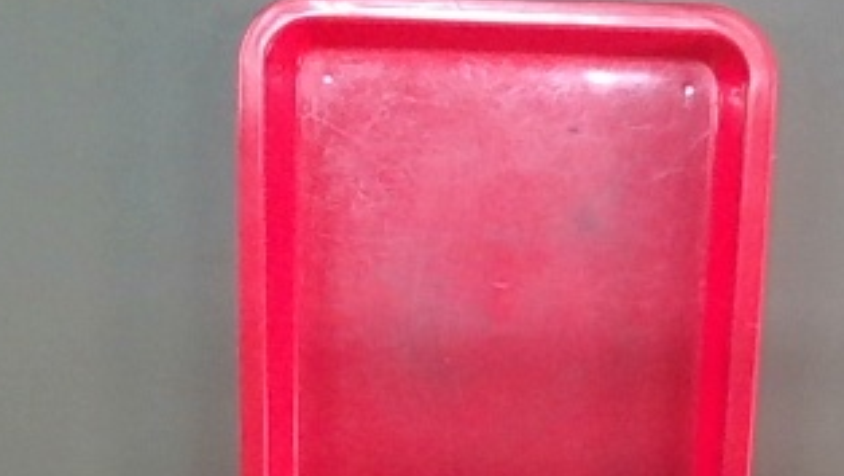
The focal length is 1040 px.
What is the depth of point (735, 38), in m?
0.508
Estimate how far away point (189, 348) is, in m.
0.562
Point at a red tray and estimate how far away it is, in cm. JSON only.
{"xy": [506, 194], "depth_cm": 54.5}
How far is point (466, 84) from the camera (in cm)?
53.7
